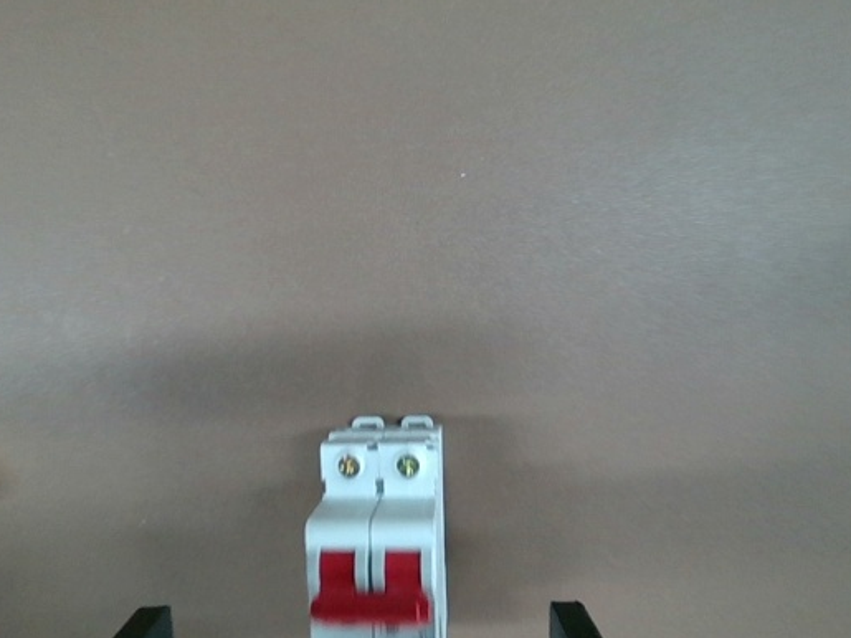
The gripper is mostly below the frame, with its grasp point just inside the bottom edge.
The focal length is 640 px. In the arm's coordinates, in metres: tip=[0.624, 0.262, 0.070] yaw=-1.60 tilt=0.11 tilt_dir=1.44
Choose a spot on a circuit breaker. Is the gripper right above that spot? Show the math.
Circuit breaker: at (379, 571)
Where the gripper would land: (366, 603)
Error right in the picture ≈ 0.003 m
Error up in the picture ≈ 0.007 m
Picture right, in the arm's axes = (cos(yaw), sin(yaw)) = (cos(-1.60), sin(-1.60)) = (-0.029, -1.000)
Picture up, in the arm's axes = (-sin(yaw), cos(yaw)) = (1.000, -0.029)
Move = error right × picture right + error up × picture up = 0.003 × (-0.029, -1.000) + 0.007 × (1.000, -0.029) = (0.007, -0.003) m
New position = tip + move = (0.624, 0.262) + (0.007, -0.003) = (0.631, 0.259) m
Length of the move = √(0.007² + (-0.003)²) = 0.008 m
Lined up (within 0.02 m)? 0.008 < 0.02, so yes
